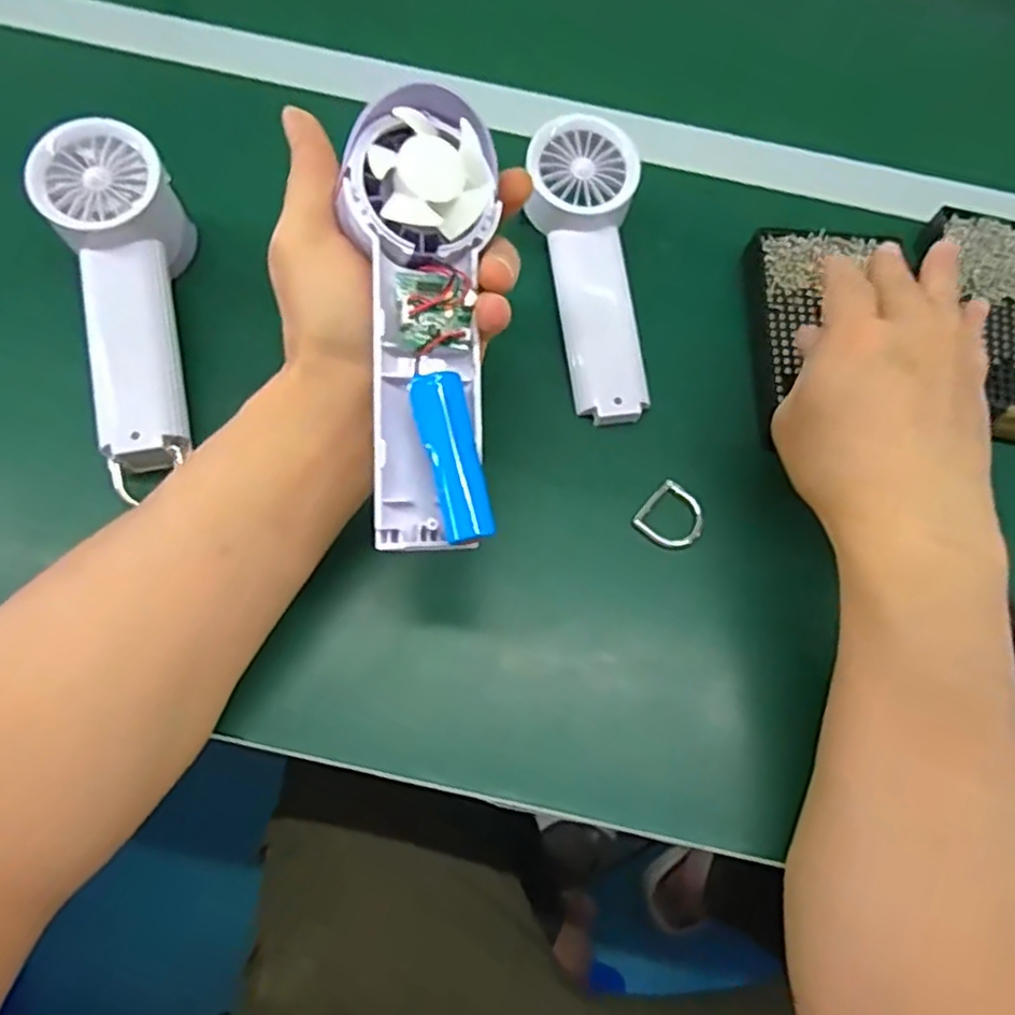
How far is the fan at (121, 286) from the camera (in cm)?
37.4
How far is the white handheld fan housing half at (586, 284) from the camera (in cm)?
40.4
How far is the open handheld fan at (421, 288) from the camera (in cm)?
27.6
